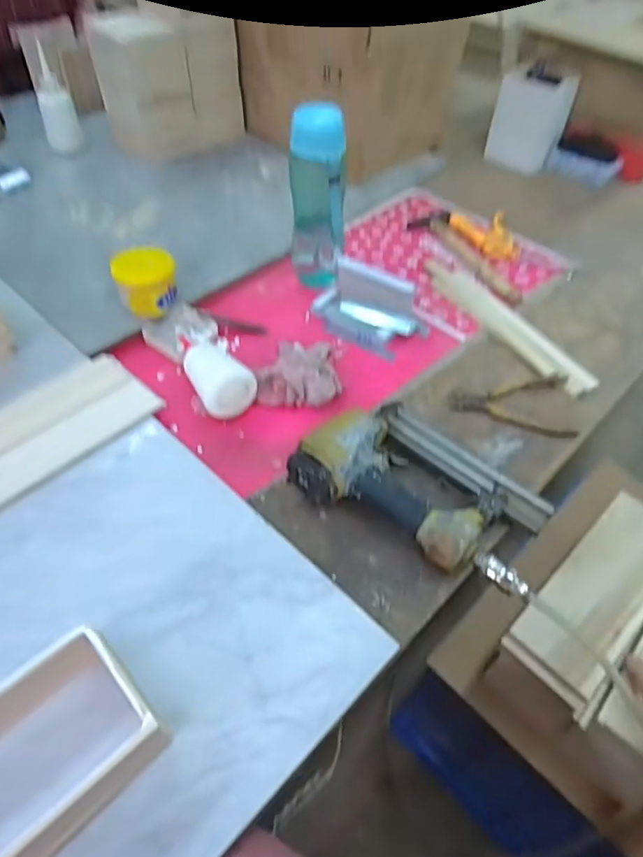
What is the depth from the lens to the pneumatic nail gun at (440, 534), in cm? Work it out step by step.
Edges: (349, 410), (534, 531)
Physical span across the view ≈ 22.4 cm
Span in the image = √((534 - 349)² + (531 - 410)²) = 221 px
Focal length ≈ 550 px
Distance from the camera = focal length · physical span / span in the image = 550 · 22.4 / 221 = 55.7 cm
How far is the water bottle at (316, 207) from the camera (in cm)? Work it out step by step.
Edges: (316, 102), (316, 289)
Physical span across the view ≈ 25.1 cm
Span in the image = 289 - 102 = 187 px
Distance from the camera = focal length · physical span / span in the image = 550 · 25.1 / 187 = 73.8 cm
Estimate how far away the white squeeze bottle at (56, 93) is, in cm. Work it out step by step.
Edges: (38, 40), (68, 153)
Physical span across the view ≈ 21.0 cm
Span in the image = √((68 - 38)² + (153 - 40)²) = 117 px
Distance from the camera = focal length · physical span / span in the image = 550 · 21.0 / 117 = 98.7 cm
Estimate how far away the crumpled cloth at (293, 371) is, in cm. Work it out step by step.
Edges: (255, 376), (338, 376)
Physical span across the view ≈ 10.5 cm
Span in the image = 338 - 255 = 83 px
Distance from the camera = focal length · physical span / span in the image = 550 · 10.5 / 83 = 69.6 cm
